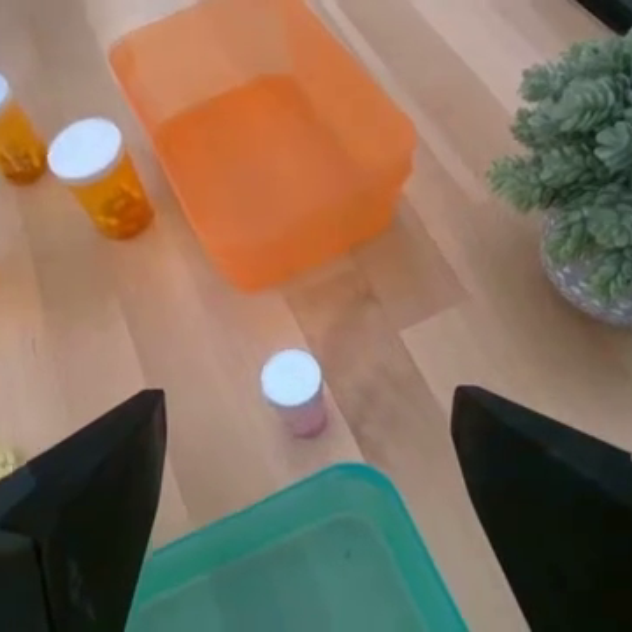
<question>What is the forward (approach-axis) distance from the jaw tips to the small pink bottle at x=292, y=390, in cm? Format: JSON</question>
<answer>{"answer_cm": 12.4}</answer>
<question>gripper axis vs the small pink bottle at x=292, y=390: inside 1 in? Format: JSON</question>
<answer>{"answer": false}</answer>
